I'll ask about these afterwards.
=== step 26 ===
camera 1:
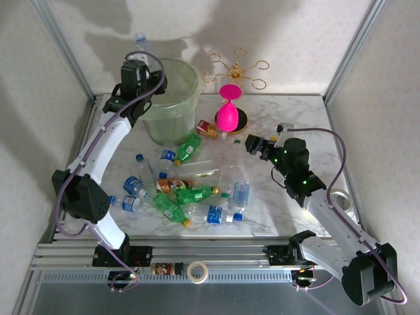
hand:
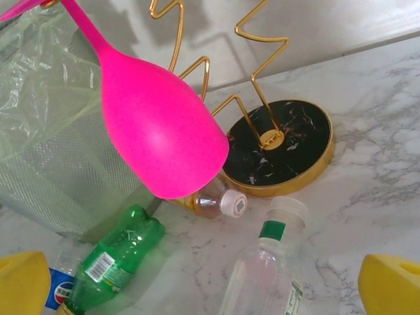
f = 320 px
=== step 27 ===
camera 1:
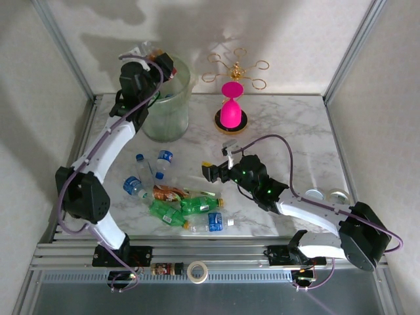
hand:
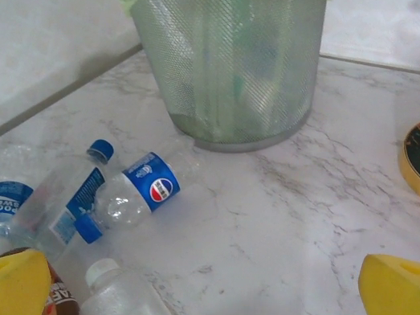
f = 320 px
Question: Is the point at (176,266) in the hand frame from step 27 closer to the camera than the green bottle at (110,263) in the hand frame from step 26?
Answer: Yes

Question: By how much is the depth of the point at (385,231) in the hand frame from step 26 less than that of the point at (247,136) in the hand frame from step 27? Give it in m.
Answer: 0.092

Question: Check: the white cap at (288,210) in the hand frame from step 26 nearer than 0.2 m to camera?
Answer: No

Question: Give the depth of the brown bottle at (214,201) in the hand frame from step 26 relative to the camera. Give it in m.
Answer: 0.376

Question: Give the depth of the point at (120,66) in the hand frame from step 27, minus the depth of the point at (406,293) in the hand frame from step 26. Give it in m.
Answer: 0.597

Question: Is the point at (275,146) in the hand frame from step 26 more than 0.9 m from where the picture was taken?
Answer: No

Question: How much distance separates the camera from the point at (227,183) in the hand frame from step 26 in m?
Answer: 0.403

